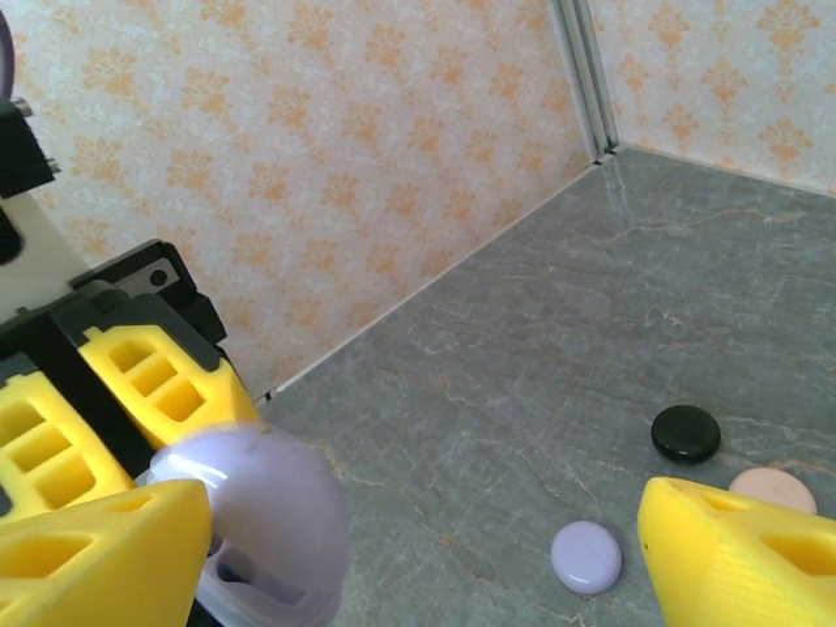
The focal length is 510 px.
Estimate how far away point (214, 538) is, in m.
0.098
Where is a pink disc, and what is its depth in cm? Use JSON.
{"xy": [770, 487], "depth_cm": 34.0}
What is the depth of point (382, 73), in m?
0.655
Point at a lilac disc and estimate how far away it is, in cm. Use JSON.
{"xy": [587, 558], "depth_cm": 36.0}
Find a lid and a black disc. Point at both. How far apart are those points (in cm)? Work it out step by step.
Lid: at (267, 524), depth ≈ 10.1 cm
Black disc: at (686, 433), depth ≈ 39.3 cm
Offset in the image plane ≈ 24.1 cm
Depth offset = 39.3 - 10.1 = 29.2 cm
Straight-line distance = √(offset in the image plane² + depth offset²) = √(24.1² + 29.2²) = 37.9 cm
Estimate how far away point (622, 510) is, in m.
0.391
